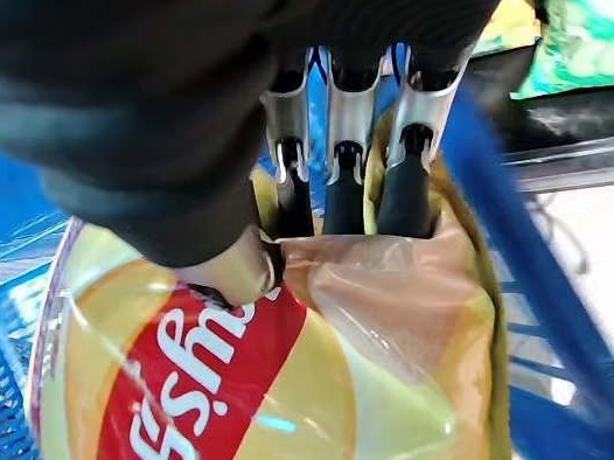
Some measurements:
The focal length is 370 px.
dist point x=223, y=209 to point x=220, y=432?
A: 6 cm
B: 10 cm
A
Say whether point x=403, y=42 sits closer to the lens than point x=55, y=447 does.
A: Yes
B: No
A
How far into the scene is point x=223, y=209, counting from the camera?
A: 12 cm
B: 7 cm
B
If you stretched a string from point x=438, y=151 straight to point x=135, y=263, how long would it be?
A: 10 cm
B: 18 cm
A
